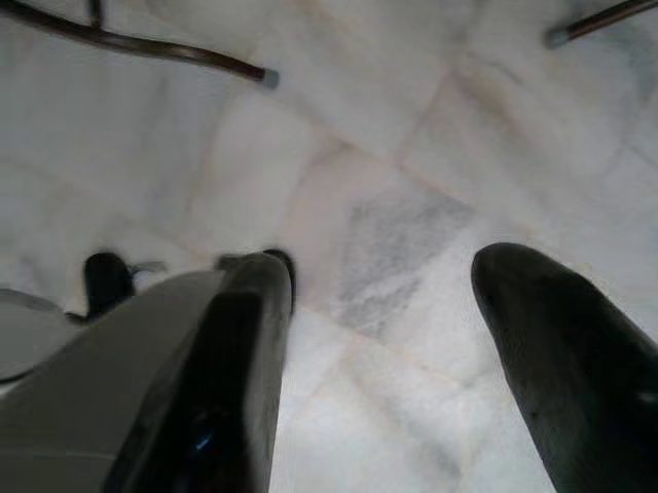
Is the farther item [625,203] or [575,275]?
[625,203]

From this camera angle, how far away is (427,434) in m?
0.633

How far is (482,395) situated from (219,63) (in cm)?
61.1

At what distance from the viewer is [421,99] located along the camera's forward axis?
2.026 feet

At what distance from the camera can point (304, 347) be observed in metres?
0.632

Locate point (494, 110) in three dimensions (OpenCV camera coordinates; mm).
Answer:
(246, -194, 616)

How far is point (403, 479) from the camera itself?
0.636 metres

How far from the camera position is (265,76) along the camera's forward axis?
1.998ft

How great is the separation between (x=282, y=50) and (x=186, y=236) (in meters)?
0.313

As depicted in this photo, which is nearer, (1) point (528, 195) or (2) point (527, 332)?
(2) point (527, 332)

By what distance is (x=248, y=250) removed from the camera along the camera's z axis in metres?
0.628

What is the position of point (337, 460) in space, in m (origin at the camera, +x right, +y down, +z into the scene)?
(0.014, 0.339, 0.636)

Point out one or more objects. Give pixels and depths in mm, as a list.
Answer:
- tiled floor [391, 135]: 620 mm

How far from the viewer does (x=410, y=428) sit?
0.633 meters

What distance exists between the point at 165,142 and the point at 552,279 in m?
0.638

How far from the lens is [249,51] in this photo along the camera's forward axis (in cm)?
61.7

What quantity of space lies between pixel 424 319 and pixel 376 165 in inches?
9.56
